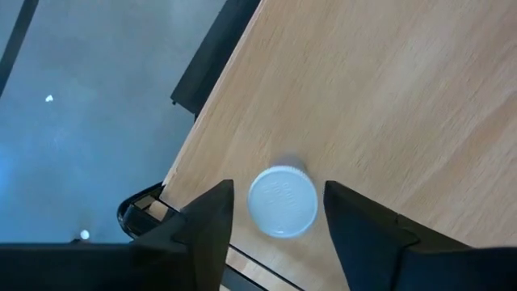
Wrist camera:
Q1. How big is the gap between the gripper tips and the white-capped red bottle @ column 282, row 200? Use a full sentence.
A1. From the fingertips, the distance to the white-capped red bottle @ column 282, row 200 comes to 1.6 cm.

